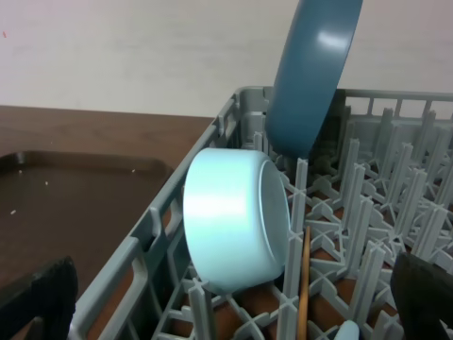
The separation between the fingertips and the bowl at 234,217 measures 107 mm.
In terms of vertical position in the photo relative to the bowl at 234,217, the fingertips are further down.
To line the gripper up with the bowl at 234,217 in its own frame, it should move 2 mm left and 42 mm down.
